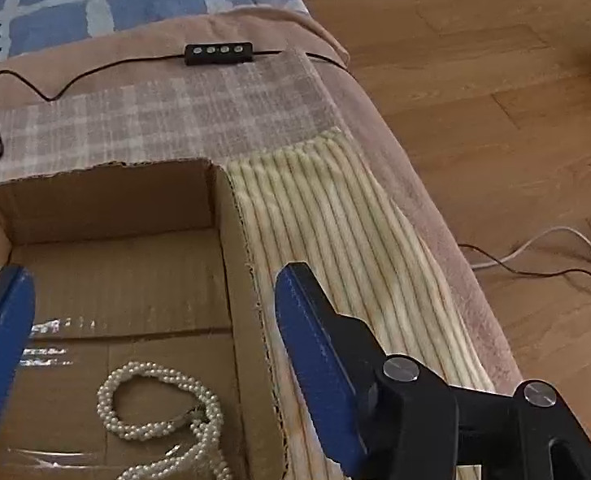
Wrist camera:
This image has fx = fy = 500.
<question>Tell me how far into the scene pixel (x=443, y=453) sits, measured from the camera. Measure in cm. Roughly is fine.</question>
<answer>7 cm</answer>
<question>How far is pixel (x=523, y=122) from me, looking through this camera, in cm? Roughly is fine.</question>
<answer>92 cm</answer>
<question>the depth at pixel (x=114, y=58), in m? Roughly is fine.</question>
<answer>0.47 m</answer>
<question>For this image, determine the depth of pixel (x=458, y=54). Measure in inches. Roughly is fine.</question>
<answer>41 in</answer>
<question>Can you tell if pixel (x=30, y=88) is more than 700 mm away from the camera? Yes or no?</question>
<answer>no</answer>
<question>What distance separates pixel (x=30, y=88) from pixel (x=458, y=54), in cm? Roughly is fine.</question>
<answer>92 cm</answer>
